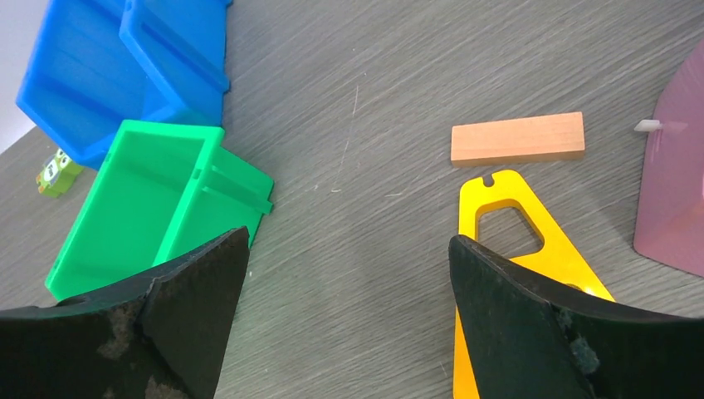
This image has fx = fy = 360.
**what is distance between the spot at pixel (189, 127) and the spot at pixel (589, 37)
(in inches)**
My estimate is 10.8 inches.

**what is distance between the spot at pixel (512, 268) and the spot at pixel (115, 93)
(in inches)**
My estimate is 17.6 inches.

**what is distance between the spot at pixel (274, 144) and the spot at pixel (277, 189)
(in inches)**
My estimate is 1.8 inches.

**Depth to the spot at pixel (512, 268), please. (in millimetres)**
103 millimetres, roughly.

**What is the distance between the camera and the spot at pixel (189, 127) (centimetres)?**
The camera is 24.9 centimetres from the spot at pixel (189, 127).

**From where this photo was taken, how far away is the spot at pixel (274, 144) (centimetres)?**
Maybe 32.3 centimetres.

